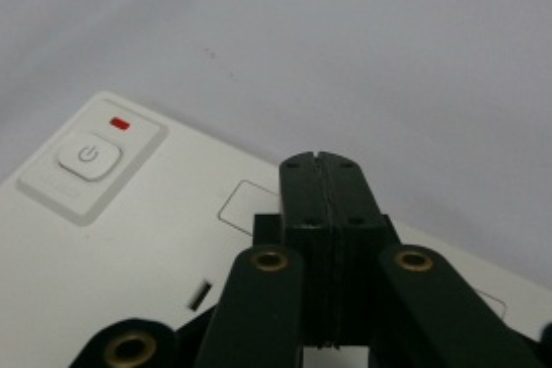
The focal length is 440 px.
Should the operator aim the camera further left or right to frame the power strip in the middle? Left
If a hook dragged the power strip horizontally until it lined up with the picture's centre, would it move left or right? Right
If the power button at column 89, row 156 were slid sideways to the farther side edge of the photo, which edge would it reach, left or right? Right
